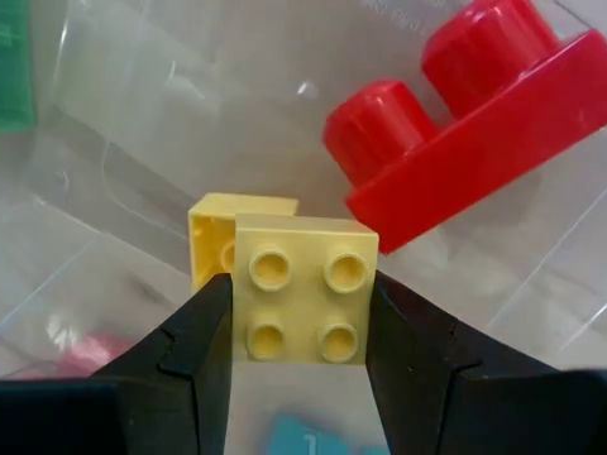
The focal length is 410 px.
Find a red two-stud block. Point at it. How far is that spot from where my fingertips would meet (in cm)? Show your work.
Where the fingertips would meet: pixel (303, 296), depth ≈ 10.9 cm
Red two-stud block: pixel (534, 90), depth ≈ 9.0 cm
Forward = object depth - fingertip depth = 9.0 - 10.9 = -1.9 cm
Right of the fingertips ≈ 4.9 cm
Down from the fingertips ≈ -4.9 cm
Total distance = √(forward² + right² + down²) = √((-1.9)² + 4.9² + (-4.9)²) = 7.2 cm
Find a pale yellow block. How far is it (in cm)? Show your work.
Position in the image: (306, 258)
Opposite edges: (233, 286), (371, 293)
Size in the image = √((371 - 233)² + (293 - 286)²) = 138 px
True size ≈ 3.1 cm
Depth = focal length · true size / size in the image = 410 · 3.1 / 138 = 9.2 cm
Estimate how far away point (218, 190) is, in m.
0.15
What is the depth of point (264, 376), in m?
0.17
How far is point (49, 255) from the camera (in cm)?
17.0
